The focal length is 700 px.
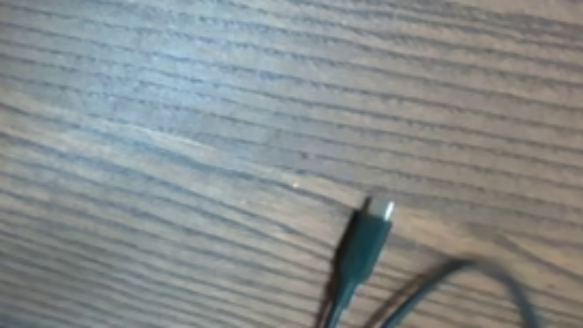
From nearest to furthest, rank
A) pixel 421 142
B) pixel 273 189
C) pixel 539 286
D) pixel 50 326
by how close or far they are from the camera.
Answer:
pixel 50 326 → pixel 273 189 → pixel 421 142 → pixel 539 286

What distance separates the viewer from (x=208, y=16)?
9.21 inches

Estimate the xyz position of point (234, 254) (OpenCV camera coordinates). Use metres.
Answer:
(-0.020, 0.032, 0.245)

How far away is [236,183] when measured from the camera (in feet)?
0.798

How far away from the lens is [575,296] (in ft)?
0.993

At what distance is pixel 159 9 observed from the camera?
0.746ft

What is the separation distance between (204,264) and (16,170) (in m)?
0.072

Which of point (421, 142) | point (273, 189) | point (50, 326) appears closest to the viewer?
point (50, 326)

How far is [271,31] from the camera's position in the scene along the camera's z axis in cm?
24.3

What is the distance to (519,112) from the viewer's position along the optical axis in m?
0.284

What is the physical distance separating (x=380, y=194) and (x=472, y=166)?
0.126 feet

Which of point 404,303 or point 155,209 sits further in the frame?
point 404,303

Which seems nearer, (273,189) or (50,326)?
(50,326)

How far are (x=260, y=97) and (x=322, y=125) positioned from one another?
0.083 ft

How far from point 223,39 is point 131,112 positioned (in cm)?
4.0

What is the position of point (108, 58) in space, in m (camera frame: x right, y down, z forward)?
(-0.059, -0.034, 0.222)

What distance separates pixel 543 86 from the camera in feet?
0.939

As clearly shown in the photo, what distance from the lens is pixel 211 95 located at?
23.7cm

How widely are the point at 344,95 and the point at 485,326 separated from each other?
0.360 feet

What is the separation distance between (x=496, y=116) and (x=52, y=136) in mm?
163

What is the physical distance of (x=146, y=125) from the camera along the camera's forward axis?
0.229 m

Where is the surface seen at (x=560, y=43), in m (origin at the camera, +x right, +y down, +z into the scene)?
(0.098, -0.044, 0.287)
